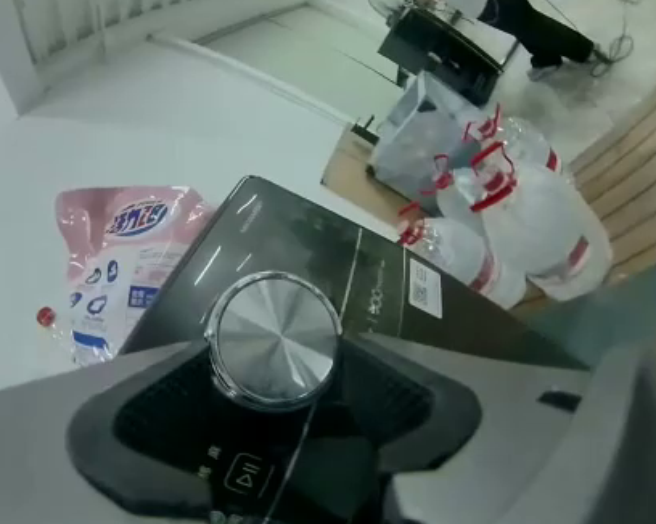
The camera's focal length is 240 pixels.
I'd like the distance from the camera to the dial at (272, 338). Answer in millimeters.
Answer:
Depth: 95 mm.
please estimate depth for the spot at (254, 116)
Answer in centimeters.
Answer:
Estimated at 116.6 cm.
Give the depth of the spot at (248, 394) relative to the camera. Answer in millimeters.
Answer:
About 85 mm from the camera.
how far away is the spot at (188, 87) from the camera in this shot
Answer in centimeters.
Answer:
About 102.7 cm.
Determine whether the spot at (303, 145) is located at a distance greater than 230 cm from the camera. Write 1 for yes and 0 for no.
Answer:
0
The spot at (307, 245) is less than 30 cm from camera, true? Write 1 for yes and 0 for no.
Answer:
1
